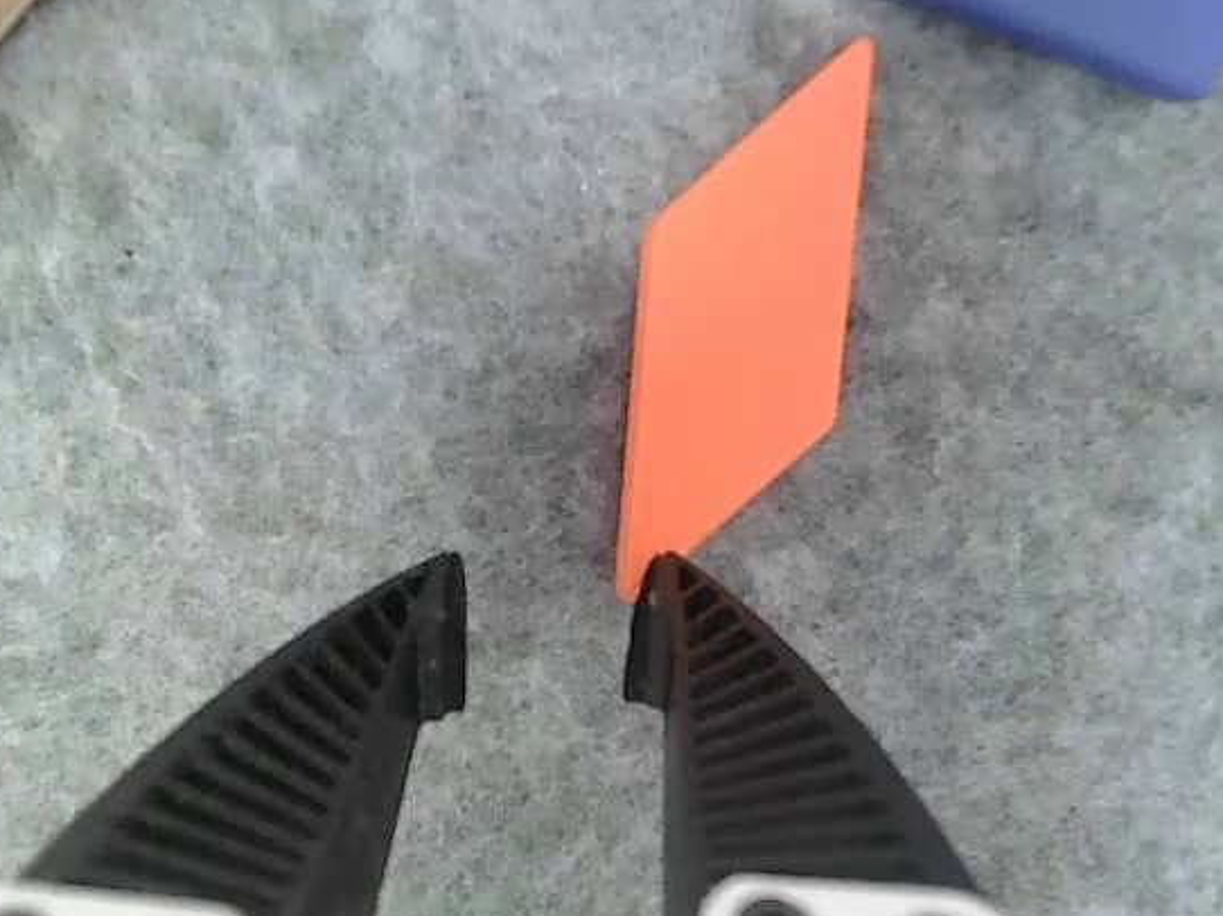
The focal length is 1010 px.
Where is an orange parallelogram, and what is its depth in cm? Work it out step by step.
Location: (748, 323)
Edges: (634, 308), (847, 328)
Size in the image = √((847 − 634)² + (328 − 308)²) = 214 px
Physical size ≈ 2.7 cm
Distance from the camera = focal length × physical size / size in the image = 1010 × 2.7 / 214 = 12.7 cm
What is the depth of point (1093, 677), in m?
0.142
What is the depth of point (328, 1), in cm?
12.7
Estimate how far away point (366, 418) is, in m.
0.134
